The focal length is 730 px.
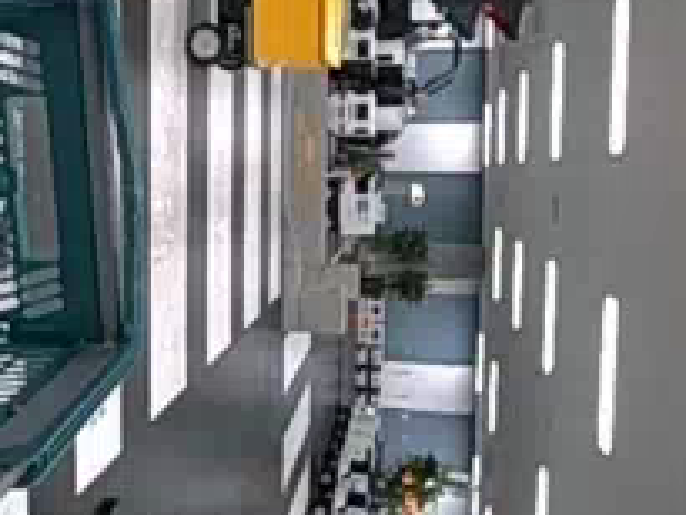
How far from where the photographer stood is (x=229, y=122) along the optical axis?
13.971 feet

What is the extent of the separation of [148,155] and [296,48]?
3.308ft

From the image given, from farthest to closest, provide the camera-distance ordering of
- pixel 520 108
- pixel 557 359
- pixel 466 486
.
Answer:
pixel 466 486 → pixel 520 108 → pixel 557 359

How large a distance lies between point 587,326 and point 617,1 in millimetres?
2770

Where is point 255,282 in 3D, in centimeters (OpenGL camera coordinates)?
(-64.3, -18.2, -526.3)

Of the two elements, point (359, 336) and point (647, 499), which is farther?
point (359, 336)

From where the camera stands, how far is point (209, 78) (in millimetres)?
3830

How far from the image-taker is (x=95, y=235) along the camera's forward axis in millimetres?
358

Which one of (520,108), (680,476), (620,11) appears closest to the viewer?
(680,476)

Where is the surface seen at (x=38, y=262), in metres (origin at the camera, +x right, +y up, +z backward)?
(-0.161, -0.003, -0.363)

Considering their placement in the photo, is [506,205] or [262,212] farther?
[506,205]

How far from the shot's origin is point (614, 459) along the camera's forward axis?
6098 millimetres

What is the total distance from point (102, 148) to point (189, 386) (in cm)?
347.8

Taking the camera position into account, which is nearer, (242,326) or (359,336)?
(242,326)

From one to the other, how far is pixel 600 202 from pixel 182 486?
14.824 feet

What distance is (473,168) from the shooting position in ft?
46.529

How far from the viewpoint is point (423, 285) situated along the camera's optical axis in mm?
13831

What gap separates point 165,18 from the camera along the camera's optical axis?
3.086 metres

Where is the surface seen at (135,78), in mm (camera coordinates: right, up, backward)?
(-817, 709, -2748)

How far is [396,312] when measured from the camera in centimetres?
1471.0

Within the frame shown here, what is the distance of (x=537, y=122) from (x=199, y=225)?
6.573 meters

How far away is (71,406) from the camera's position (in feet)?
1.030

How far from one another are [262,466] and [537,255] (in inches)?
188.64
